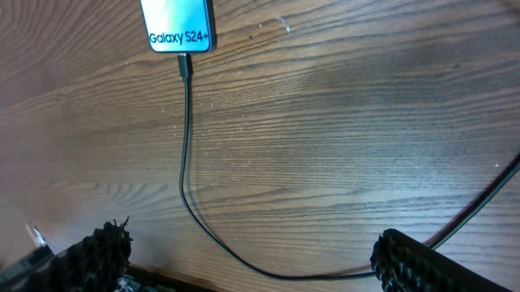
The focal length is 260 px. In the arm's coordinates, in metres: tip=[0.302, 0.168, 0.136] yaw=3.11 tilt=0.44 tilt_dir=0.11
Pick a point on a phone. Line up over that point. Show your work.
Phone: at (179, 20)
Going straight down, the gripper lands at: (336, 111)
Error right in the image ≈ -0.143 m
Error up in the image ≈ 0.064 m
Image right, in the arm's axes = (cos(yaw), sin(yaw)) = (cos(3.11), sin(3.11)) = (-1.000, 0.032)
Image up, in the arm's axes = (-sin(yaw), cos(yaw)) = (-0.032, -1.000)
Move = error right · image right + error up · image up = -0.143 · (-1.000, 0.032) + 0.064 · (-0.032, -1.000) = (0.141, -0.069) m
Target = tip + move = (0.302, 0.168) + (0.141, -0.069) = (0.443, 0.099) m
Length of the move = √(0.141² + (-0.069)²) = 0.157 m
Lined up already (within 0.02 m)? 0.157 ≥ 0.02, so no
